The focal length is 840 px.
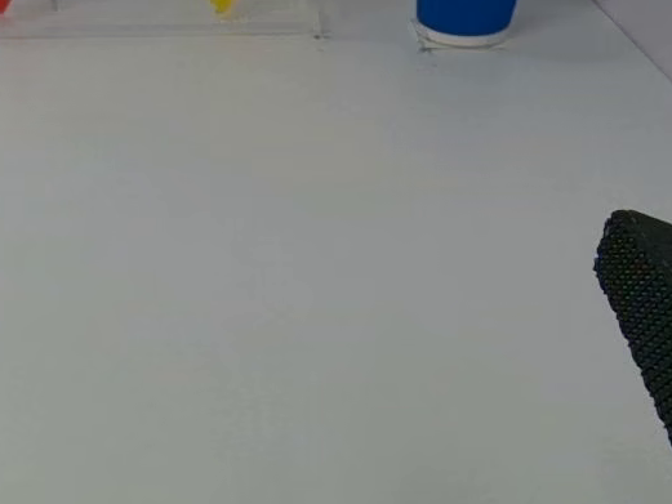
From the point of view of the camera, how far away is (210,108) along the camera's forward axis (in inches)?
18.17

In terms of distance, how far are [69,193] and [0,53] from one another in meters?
0.179

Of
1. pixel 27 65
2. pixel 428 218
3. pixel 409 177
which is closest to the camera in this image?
pixel 428 218

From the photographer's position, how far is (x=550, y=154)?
44.2 cm

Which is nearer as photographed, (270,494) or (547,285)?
(270,494)

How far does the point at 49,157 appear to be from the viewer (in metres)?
0.411

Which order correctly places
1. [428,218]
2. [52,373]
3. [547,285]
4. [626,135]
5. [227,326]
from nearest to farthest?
[52,373], [227,326], [547,285], [428,218], [626,135]

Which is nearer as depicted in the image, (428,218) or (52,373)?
(52,373)

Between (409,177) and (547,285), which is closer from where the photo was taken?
(547,285)

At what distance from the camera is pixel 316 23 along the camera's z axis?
551 mm

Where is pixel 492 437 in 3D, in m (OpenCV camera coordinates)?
(0.050, 0.062, 0.286)

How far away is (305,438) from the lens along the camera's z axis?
279 mm

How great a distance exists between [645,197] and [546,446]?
173 millimetres

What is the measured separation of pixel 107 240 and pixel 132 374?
0.278 ft

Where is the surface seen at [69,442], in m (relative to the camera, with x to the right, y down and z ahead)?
(-0.088, 0.063, 0.267)

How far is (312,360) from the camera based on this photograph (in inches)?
12.16

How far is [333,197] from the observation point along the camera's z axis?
15.62 inches

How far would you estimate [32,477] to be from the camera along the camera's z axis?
25.5 cm

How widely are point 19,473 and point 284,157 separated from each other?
0.219 m

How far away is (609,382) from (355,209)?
0.135m

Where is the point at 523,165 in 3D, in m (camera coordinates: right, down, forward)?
(0.090, -0.042, 0.431)

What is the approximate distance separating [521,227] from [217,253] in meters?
0.135

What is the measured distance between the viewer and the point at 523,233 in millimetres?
383
